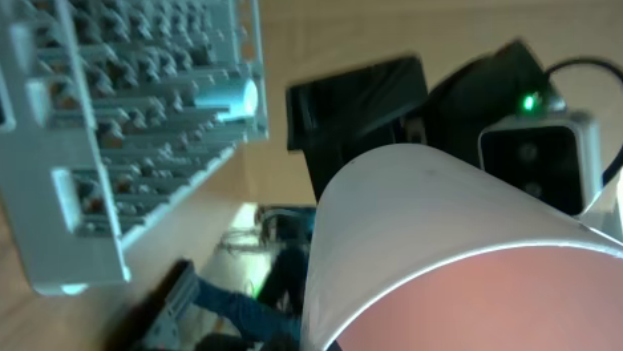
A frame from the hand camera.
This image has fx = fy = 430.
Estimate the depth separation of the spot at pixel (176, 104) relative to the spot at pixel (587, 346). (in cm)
53.4cm
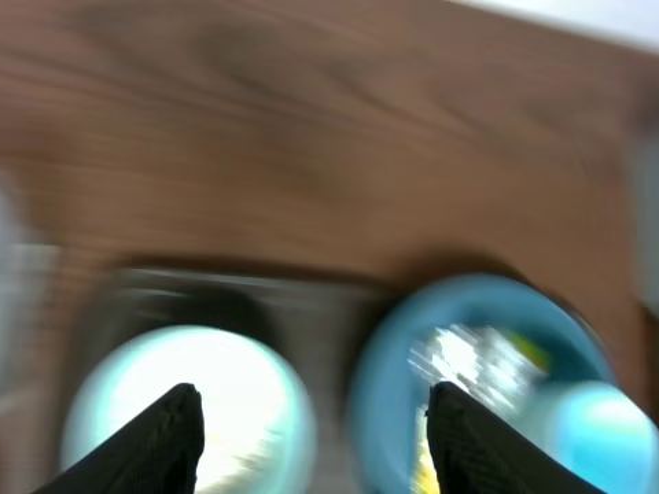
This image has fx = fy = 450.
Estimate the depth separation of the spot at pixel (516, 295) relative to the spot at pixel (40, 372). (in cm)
6.6cm
